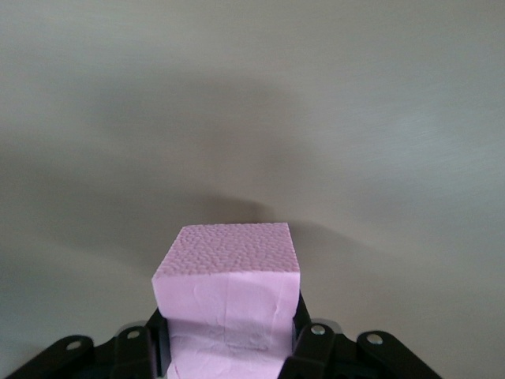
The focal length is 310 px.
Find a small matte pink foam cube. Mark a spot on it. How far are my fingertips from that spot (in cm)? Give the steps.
Where the fingertips would meet: pixel (234, 302), depth ~ 16.4 cm
Small matte pink foam cube: pixel (226, 279), depth ~ 12.0 cm
Forward = object depth - fingertip depth = 12.0 - 16.4 = -4.4 cm
Right of the fingertips ~ 0.0 cm
Down from the fingertips ~ -2.5 cm
Straight-line distance = sqrt(forward**2 + right**2 + down**2) = sqrt((-4.4)**2 + 0.0**2 + (-2.5)**2) = 5.1 cm
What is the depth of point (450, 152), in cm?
19.0
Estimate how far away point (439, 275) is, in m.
0.209
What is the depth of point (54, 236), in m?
0.225
